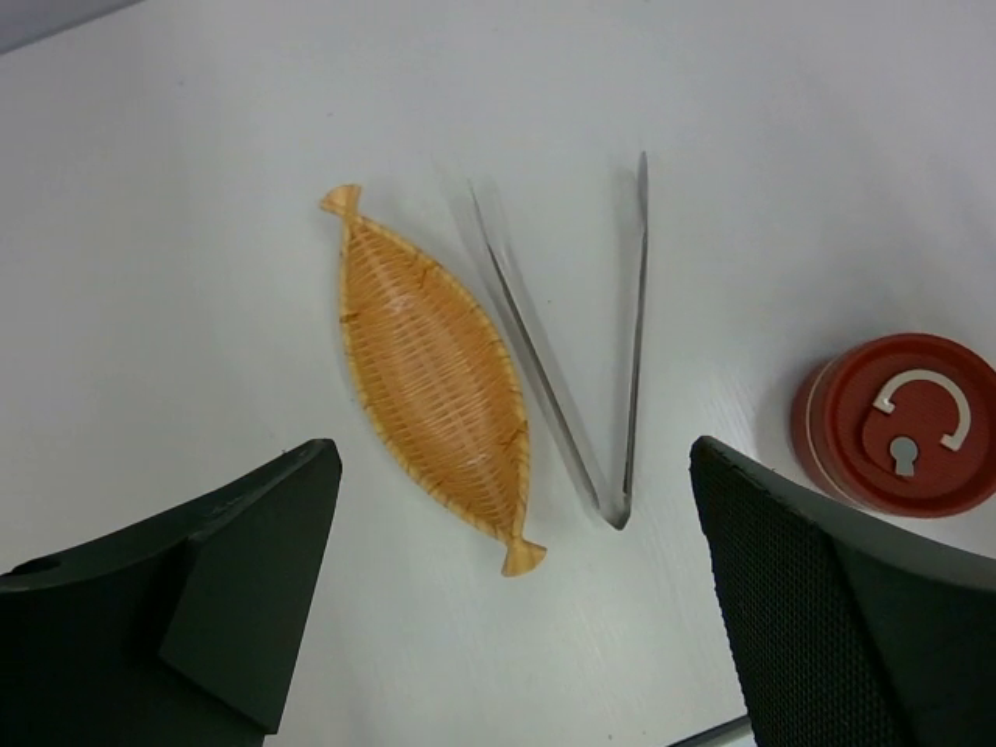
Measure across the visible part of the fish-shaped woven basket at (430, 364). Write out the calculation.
Real size: about 28.3 cm
Edge pixels: (328, 194), (540, 559)
Apparent size = sqrt((540 - 328)^2 + (559 - 194)^2) = 422 px
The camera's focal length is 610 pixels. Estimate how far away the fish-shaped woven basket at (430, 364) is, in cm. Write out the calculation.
Distance = focal length * real size / apparent size = 610 * 28.3 / 422 = 40.9 cm
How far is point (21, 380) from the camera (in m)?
0.47
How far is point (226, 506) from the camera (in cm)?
10.1
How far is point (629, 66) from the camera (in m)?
0.48
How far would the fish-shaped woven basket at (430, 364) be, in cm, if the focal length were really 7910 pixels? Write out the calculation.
Distance = focal length * real size / apparent size = 7910 * 28.3 / 422 = 530.5 cm
